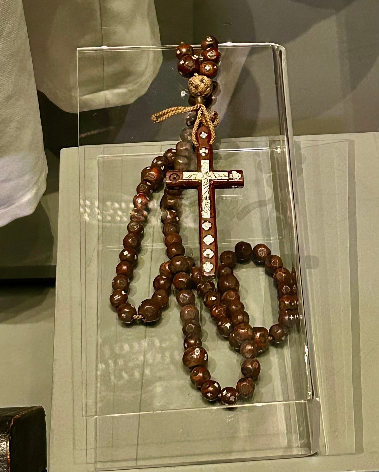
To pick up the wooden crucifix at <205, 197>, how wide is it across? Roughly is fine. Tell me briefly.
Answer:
Roughly 54 mm.
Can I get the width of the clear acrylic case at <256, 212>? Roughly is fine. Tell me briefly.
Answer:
Best guess: 161 mm.
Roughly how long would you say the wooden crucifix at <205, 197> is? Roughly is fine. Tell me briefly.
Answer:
Around 111 mm, longest side.
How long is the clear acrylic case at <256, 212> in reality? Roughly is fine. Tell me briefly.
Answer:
It's about 313 mm long.
